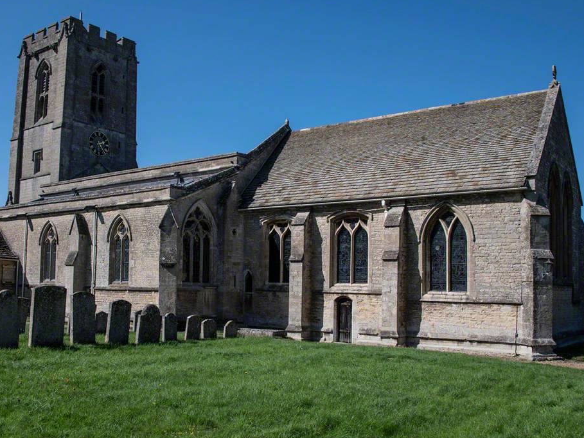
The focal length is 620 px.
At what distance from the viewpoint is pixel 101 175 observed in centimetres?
3758

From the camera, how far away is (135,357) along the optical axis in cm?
1551

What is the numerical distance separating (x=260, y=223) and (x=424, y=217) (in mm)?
7686

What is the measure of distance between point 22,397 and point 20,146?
37.3 metres

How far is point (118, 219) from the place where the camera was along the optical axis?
91.1 ft

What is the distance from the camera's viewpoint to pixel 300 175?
1094 inches

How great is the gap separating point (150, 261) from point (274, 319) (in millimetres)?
5833

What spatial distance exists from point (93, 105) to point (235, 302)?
23.7 metres

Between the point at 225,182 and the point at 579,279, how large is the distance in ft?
51.9

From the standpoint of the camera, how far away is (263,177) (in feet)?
95.8

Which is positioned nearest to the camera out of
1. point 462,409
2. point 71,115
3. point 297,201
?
point 462,409

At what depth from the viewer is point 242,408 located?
10797 mm

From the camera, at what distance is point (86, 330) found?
56.9ft

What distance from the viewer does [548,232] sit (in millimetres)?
20285

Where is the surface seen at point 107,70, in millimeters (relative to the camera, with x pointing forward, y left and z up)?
(44586, 13520, 10862)

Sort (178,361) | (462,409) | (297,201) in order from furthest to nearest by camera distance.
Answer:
(297,201)
(178,361)
(462,409)

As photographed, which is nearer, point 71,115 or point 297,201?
point 297,201

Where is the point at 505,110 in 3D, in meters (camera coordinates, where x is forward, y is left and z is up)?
(25.61, -8.69, 4.41)

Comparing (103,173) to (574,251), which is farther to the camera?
(103,173)

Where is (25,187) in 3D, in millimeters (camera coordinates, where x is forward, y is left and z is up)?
(43069, 19017, 2224)

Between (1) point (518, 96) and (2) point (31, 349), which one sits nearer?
(2) point (31, 349)

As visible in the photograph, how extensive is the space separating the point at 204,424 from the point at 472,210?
14.6 meters

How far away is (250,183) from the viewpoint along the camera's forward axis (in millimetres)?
29218
